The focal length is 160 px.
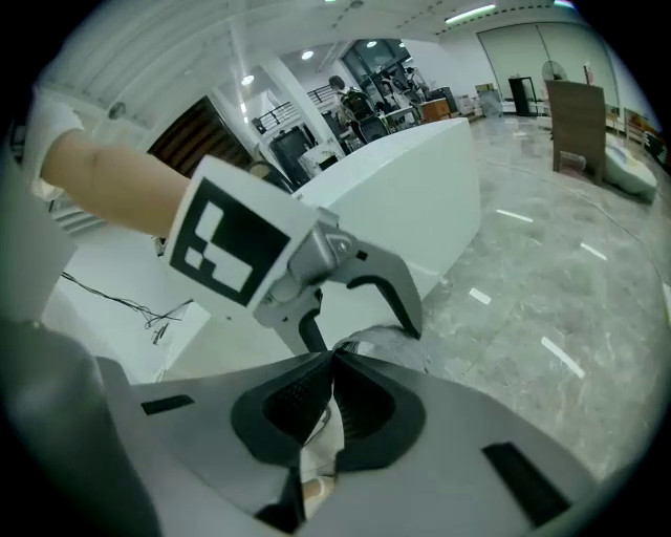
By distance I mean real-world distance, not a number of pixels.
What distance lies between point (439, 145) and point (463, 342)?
2.213ft

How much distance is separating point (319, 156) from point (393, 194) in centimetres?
196.8

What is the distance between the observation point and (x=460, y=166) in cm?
43.4

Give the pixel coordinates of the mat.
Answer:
(318, 462)

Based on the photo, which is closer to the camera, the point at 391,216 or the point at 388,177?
the point at 388,177

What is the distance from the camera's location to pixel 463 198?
1.695 feet

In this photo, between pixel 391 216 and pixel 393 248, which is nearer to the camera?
pixel 391 216

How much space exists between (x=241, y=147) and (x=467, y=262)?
14.524 feet

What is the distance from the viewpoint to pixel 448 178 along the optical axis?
0.429 m

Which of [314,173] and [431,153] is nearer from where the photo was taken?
[431,153]

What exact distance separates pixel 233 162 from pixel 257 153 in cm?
166.2

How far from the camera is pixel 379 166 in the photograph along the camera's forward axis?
1.050 ft

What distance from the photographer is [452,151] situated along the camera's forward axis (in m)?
0.389

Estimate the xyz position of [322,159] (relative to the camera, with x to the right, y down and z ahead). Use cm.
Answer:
(-18.0, -148.8, 181.2)

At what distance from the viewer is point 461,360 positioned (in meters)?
0.422

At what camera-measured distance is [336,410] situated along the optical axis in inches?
21.48

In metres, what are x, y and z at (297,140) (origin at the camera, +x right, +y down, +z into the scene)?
(-0.631, -2.162, 2.078)

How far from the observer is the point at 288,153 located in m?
2.138
